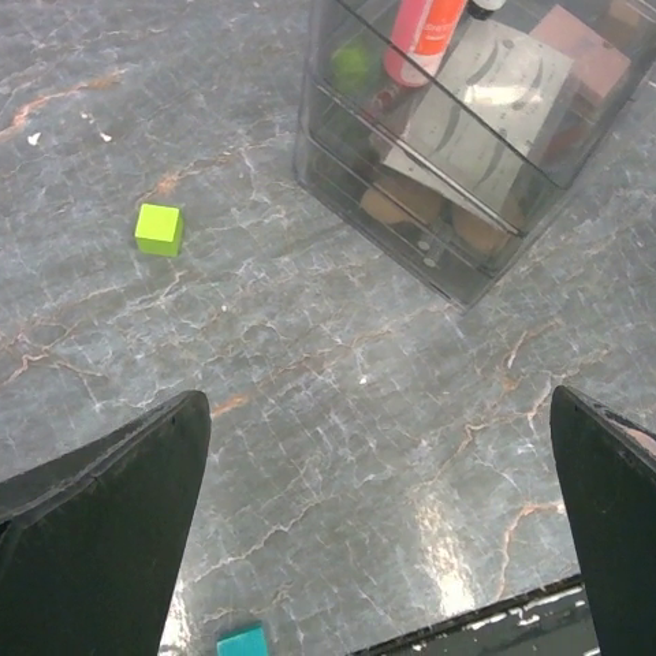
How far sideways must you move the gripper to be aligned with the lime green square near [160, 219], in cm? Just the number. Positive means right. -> -14.4
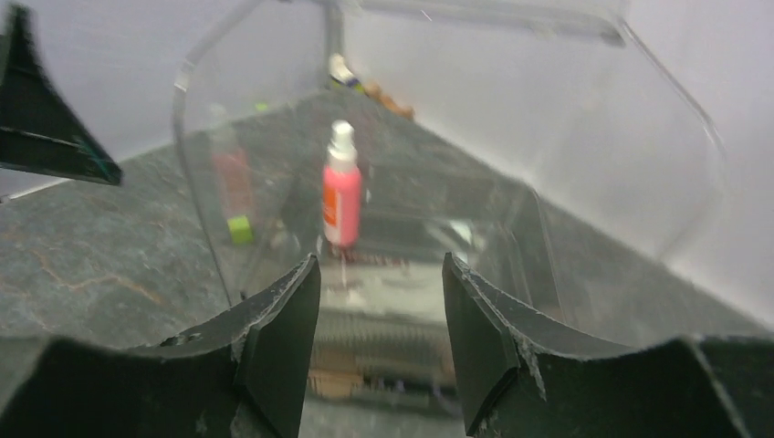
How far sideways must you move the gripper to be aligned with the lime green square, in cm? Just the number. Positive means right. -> -18.7
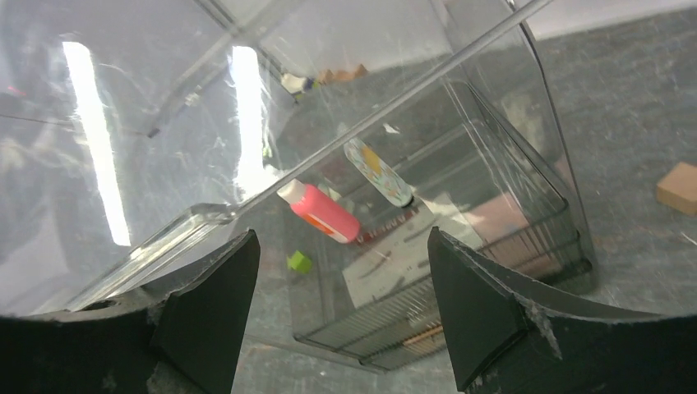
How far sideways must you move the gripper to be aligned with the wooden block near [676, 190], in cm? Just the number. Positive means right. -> 28.9
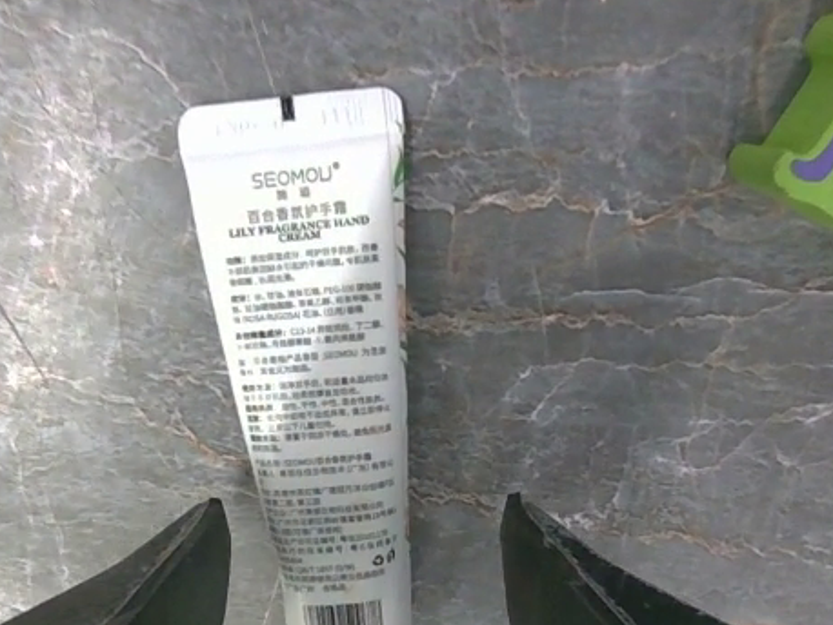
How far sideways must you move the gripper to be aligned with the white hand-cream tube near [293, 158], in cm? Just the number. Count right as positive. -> -1.2
